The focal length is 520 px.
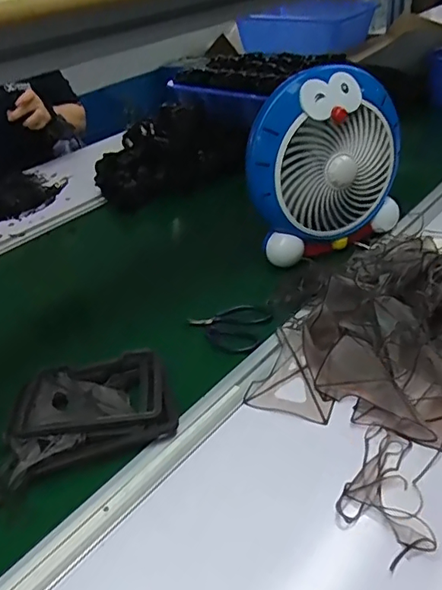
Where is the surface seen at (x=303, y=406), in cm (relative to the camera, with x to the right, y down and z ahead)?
(8.2, 11.0, 51.6)

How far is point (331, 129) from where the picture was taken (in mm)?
650

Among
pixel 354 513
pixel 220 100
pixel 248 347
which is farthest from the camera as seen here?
pixel 220 100

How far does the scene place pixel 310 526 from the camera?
457mm

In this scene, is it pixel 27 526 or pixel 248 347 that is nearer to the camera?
pixel 27 526

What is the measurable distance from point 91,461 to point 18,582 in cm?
11.4

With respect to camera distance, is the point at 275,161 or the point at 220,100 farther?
the point at 220,100

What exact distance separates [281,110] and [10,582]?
573 mm

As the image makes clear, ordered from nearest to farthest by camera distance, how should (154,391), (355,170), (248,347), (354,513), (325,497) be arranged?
(354,513)
(325,497)
(154,391)
(248,347)
(355,170)

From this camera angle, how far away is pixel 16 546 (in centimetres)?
44.0

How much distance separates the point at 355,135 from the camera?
669 mm

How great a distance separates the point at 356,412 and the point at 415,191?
2.542ft

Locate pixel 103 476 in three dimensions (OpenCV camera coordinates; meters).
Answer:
(-0.111, 0.170, 0.486)

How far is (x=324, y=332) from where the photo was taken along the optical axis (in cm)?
58.8

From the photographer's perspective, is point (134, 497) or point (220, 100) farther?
point (220, 100)

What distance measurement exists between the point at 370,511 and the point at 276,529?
0.086m

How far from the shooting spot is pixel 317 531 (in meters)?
0.455

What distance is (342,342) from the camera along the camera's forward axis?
1.787ft

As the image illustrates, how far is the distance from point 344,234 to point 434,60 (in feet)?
2.165

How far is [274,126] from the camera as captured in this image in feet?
2.112

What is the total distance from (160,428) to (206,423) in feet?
0.154

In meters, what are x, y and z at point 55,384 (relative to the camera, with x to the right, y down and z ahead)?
(-0.182, 0.098, 0.565)

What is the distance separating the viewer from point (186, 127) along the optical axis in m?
1.060
